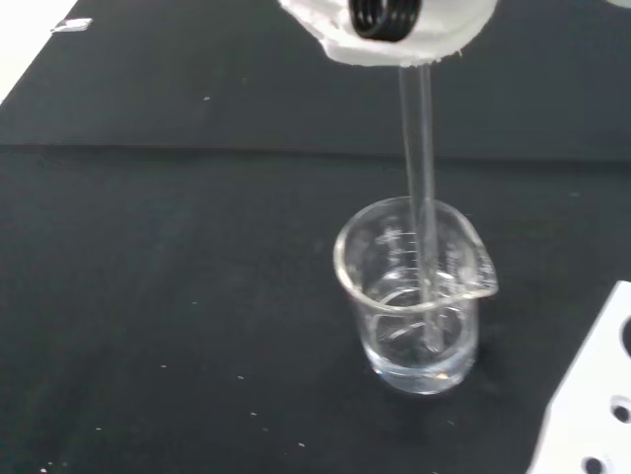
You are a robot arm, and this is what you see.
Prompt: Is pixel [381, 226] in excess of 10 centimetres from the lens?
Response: Yes

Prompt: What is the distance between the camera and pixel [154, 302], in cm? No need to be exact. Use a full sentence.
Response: The distance from the camera to pixel [154, 302] is 42 centimetres.

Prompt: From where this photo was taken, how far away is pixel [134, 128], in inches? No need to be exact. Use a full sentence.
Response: Pixel [134, 128] sits 21 inches from the camera.

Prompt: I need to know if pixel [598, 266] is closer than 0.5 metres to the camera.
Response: Yes

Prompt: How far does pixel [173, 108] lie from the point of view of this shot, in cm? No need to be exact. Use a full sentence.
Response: Relative to the camera, pixel [173, 108] sits at a depth of 55 centimetres.

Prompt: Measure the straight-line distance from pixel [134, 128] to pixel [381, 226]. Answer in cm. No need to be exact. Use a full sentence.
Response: The distance separating pixel [134, 128] and pixel [381, 226] is roughly 31 centimetres.

